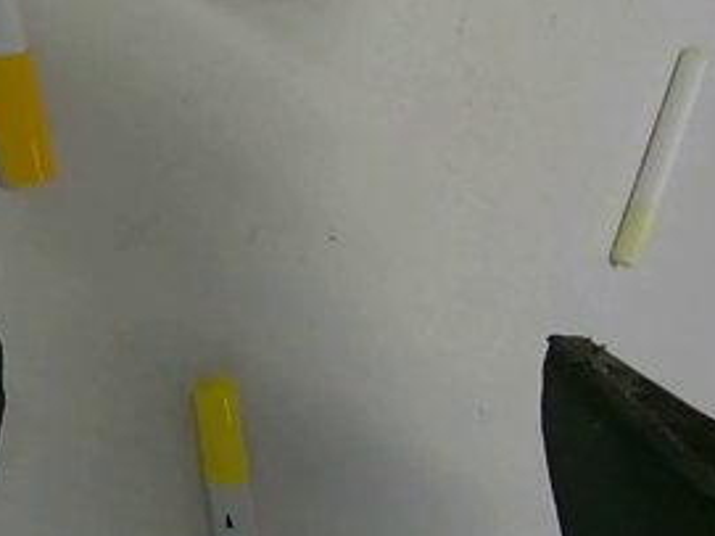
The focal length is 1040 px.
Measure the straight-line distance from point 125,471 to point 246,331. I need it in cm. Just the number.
5.6

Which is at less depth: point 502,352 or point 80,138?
point 80,138

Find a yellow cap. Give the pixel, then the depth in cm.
222,434, 30.2 cm

